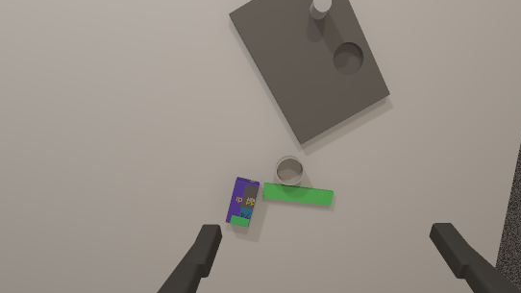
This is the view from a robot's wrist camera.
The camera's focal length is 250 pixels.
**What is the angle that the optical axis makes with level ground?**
~80 deg

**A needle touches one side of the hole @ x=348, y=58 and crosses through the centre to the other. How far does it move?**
~0.040 m

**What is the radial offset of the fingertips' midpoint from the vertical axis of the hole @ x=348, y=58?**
~0.138 m

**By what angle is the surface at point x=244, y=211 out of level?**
~0 deg

